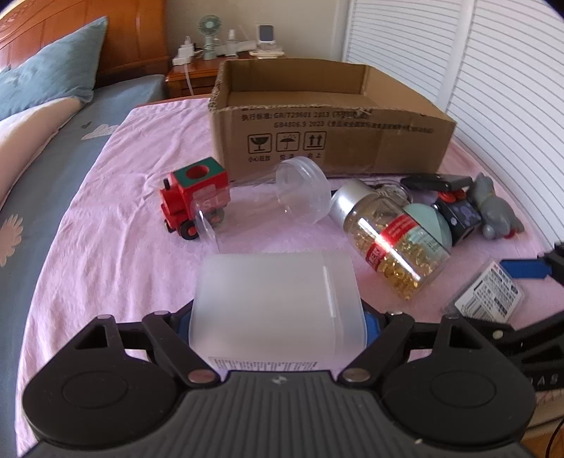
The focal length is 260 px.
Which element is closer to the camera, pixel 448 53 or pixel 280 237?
pixel 280 237

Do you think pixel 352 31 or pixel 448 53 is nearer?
pixel 448 53

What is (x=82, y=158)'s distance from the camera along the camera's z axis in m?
0.423

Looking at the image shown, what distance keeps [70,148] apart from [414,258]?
0.689 m

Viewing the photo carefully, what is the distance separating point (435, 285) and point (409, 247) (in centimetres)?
5.8

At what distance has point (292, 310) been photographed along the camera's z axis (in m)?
0.109

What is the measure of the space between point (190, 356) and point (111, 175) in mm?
263

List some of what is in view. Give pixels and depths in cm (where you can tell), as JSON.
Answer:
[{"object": "clear cup", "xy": [268, 204]}, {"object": "red toy train", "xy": [194, 199], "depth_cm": 16.9}, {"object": "frosted white plastic box", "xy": [277, 299], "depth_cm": 11.2}, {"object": "small fan", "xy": [210, 35], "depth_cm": 79.3}]

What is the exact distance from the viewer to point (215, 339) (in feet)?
0.336

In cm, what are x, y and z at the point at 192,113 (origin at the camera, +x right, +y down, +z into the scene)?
(-12.9, -18.4, 34.8)

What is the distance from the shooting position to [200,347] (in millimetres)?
100

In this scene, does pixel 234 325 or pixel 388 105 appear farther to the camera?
pixel 388 105

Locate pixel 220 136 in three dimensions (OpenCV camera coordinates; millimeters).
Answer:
(-47, -80, 196)

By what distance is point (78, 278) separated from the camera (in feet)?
0.538

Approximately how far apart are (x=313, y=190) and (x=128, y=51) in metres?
1.086

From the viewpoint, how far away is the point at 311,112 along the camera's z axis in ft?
0.630

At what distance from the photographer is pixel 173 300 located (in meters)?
0.161

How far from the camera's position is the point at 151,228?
20.1 cm
